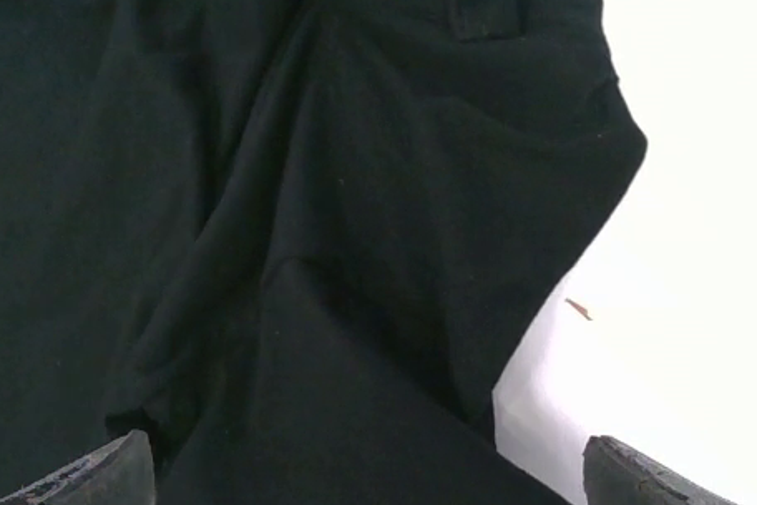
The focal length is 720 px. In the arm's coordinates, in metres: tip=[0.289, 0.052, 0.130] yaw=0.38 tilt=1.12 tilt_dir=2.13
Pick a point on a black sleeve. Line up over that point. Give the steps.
Black sleeve: pixel (379, 480)
Going straight down, the gripper lands at: (478, 475)
Gap right in the image ≈ -0.038 m
Gap up in the image ≈ -0.002 m
Image right, in the arm's axes = (cos(yaw), sin(yaw)) = (cos(0.38), sin(0.38)) = (0.929, 0.371)
Image up, in the arm's axes = (-sin(yaw), cos(yaw)) = (-0.371, 0.929)
Move = gap right × image right + gap up × image up = -0.038 × (0.929, 0.371) + (-0.002) × (-0.371, 0.929) = (-0.035, -0.016) m
Target = tip + move = (0.289, 0.052) + (-0.035, -0.016) = (0.254, 0.036) m
Distance to move = √((-0.035)² + (-0.016)²) = 0.038 m
Lined up to begin with (within 0.02 m)? 0.038 ≥ 0.02, so no
